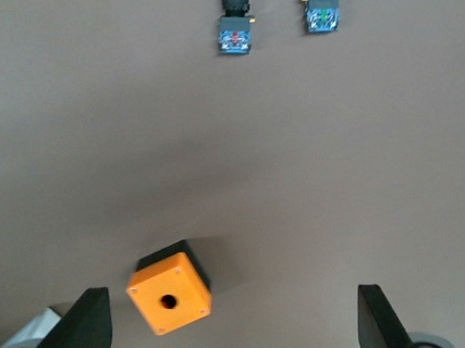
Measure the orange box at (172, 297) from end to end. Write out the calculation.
Real span ≈ 9.8 cm
Opposite edges: (153, 253), (185, 324)
Apparent span = √((185 − 153)² + (324 − 253)²) = 78 px
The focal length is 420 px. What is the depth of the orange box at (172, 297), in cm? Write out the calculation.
Distance = focal length × real span ÷ apparent span = 420 × 9.8 ÷ 78 = 52.8 cm
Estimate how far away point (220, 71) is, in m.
0.490
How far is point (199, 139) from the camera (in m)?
0.513
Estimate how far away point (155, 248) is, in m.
0.552
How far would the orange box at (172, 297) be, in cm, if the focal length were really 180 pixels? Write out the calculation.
Distance = focal length × real span ÷ apparent span = 180 × 9.8 ÷ 78 = 22.6 cm
